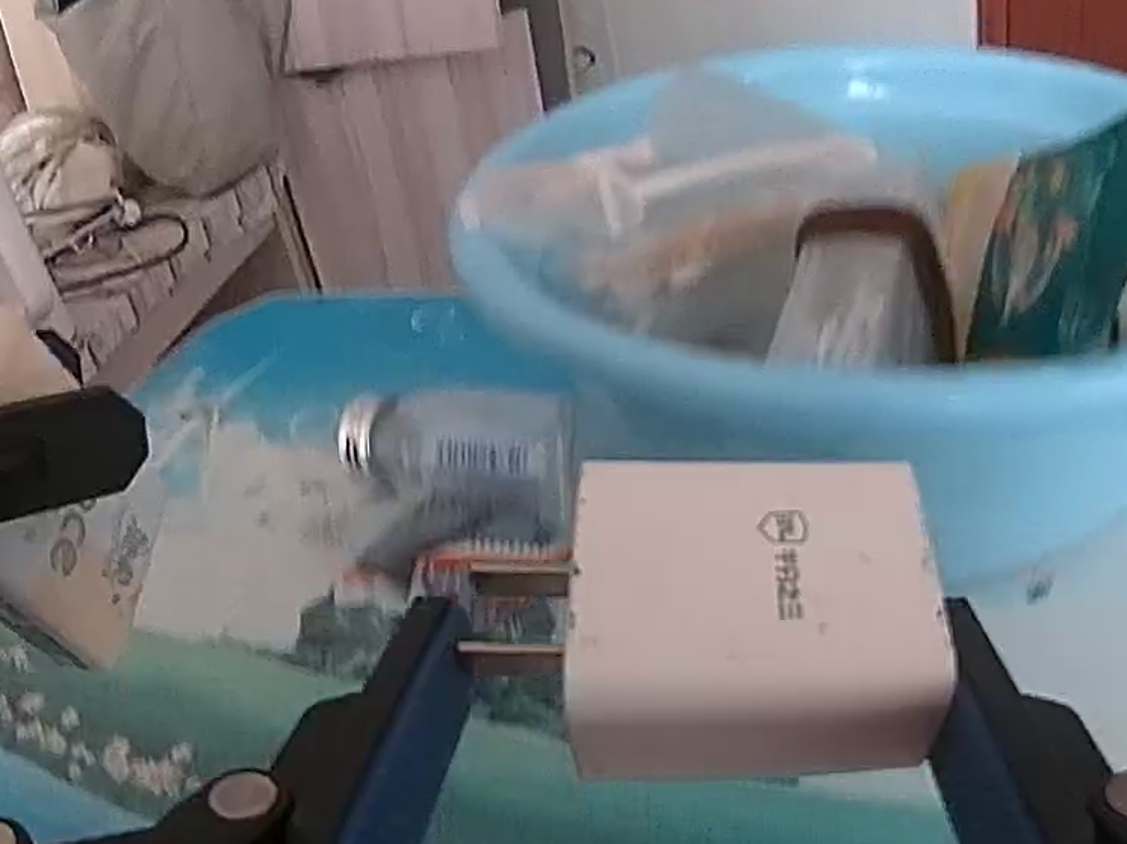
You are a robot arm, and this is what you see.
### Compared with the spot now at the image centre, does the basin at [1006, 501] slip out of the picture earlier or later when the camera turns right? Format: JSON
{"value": "later"}

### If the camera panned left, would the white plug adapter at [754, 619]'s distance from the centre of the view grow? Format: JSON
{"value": "yes"}

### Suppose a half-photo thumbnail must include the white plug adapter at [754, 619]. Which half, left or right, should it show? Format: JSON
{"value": "right"}

